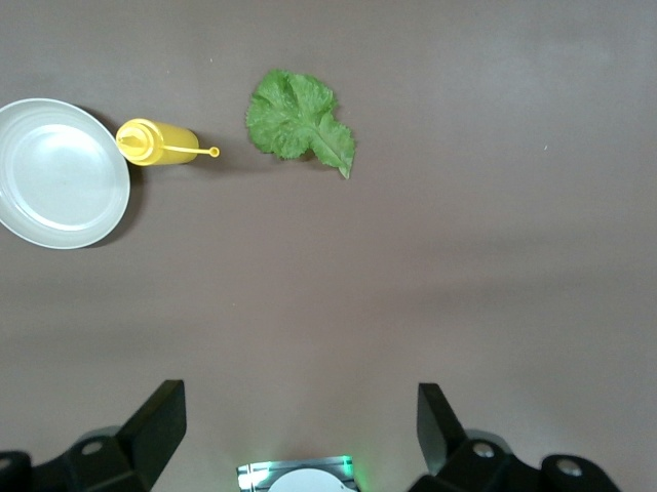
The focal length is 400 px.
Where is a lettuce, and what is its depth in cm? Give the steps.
Pixel: (291, 120)
Opposite edges: (250, 103), (350, 133)
Size in the image = √((350 − 250)² + (133 − 103)²) = 104 px
True size ≈ 14.1 cm
Depth = focal length × true size / size in the image = 400 × 14.1 / 104 = 54.2 cm
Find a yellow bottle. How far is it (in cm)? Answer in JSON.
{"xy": [147, 142], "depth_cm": 40.0}
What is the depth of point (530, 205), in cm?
58.6
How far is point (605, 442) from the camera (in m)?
0.692
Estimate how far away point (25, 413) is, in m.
0.632
